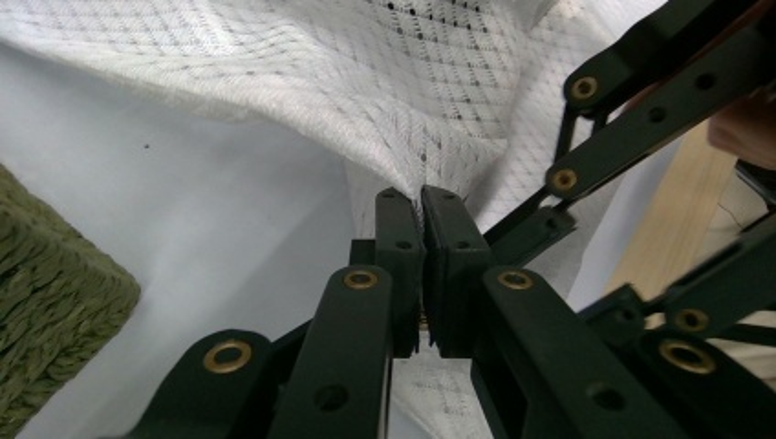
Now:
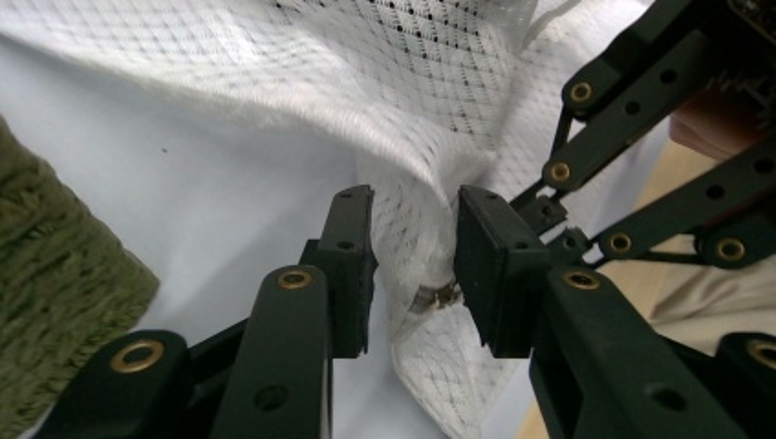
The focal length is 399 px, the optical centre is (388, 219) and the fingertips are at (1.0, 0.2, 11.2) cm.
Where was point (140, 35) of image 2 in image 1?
[110, 26]
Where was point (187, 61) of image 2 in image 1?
[158, 53]
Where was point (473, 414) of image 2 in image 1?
[473, 425]
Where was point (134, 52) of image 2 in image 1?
[102, 44]
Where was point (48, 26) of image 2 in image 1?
[14, 17]
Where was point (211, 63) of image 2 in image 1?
[182, 54]
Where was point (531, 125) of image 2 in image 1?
[543, 109]
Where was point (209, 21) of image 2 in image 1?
[184, 9]
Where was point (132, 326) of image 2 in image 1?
[114, 335]
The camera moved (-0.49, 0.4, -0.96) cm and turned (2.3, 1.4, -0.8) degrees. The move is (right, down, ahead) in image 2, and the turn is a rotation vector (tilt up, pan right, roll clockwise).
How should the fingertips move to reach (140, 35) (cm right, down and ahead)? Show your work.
Same point in image 1: (110, 26)
Lens distortion: small
With the camera's turn undone = (110, 26) rotated by (-2.3, -1.4, 0.8) degrees = (103, 38)
Shift in x = 103 - 140 = -37 px
Pixels from centre = 103 - 388 = -285 px
Depth = (focal length · move right - pixels from centre · move ahead) / shift = (399 · (-0.49) - (-285) · (-0.96)) / (-37) = (-195.51 - 273.6) / (-37) = -469.11 / (-37) = 12.7 cm
Right of the camera = (x - centre x) · depth / focal length = (140 - 388) · 12.7 / 399 = -7.9 cm
Down from the camera = (y - centre y) · depth / focal length = (35 - 219) · 12.7 / 399 = -5.9 cm
From the fingertips = (right, down, depth) - fingertips = (-7.9, -5.9, 12.7) - (1.0, 0.2, 11.2) = (-8.9, -6.1, 1.5) cm
Between the fingers? no
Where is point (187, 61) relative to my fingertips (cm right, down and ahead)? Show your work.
Same point in image 1: (158, 53)
Lens distortion: small
With the camera's turn undone = (158, 53) rotated by (-2.3, -1.4, 0.8) degrees = (151, 66)
Shift in x = 151 - 187 = -36 px
Pixels from centre = 151 - 388 = -237 px
Depth = (focal length · move right - pixels from centre · move ahead) / shift = (399 · (-0.49) - (-237) · (-0.96)) / (-36) = (-195.51 - 227.52) / (-36) = -423.03 / (-36) = 11.8 cm
Right of the camera = (x - centre x) · depth / focal length = (187 - 388) · 11.8 / 399 = -5.9 cm
Down from the camera = (y - centre y) · depth / focal length = (61 - 219) · 11.8 / 399 = -4.7 cm
From the fingertips = (right, down, depth) - fingertips = (-5.9, -4.7, 11.8) - (1.0, 0.2, 11.2) = (-6.9, -4.9, 0.6) cm
Between the fingers? no
